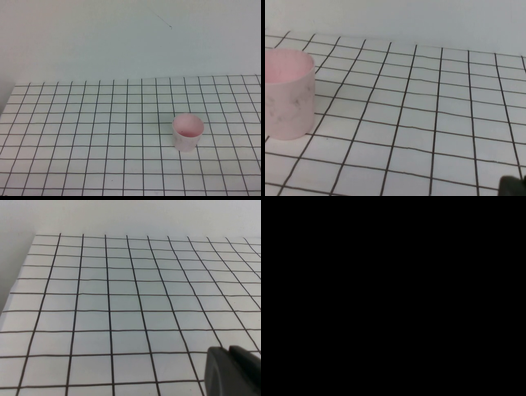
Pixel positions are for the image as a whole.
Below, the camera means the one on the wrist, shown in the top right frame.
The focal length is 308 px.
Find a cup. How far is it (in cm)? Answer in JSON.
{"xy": [280, 93], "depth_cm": 30.4}
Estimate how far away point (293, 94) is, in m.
0.310
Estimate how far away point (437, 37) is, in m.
0.556
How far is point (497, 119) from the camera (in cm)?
41.6
